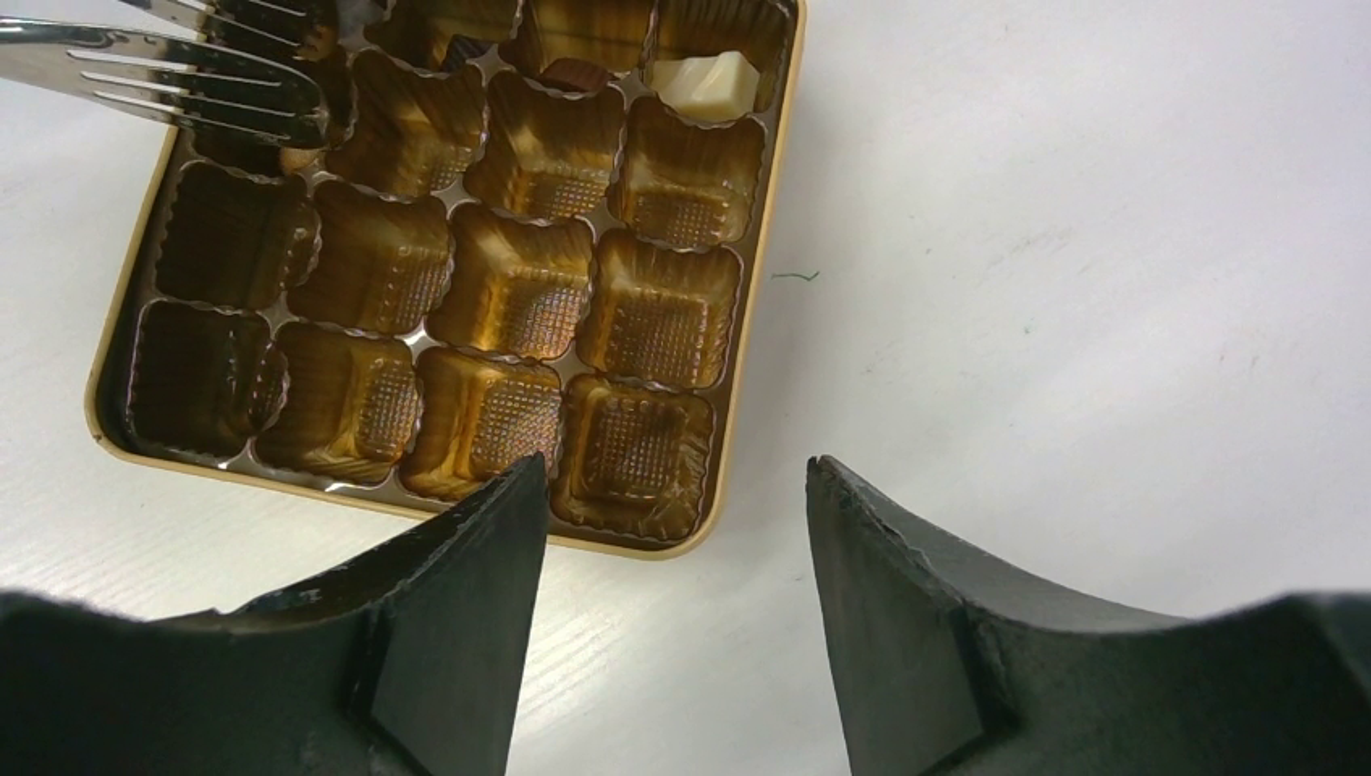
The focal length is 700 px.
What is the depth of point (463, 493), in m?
0.22
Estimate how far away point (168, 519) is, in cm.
24.5
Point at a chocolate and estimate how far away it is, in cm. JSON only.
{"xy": [573, 73], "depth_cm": 23.0}
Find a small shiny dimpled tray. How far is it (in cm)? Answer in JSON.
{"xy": [440, 299], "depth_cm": 20.3}
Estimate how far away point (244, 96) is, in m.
0.21
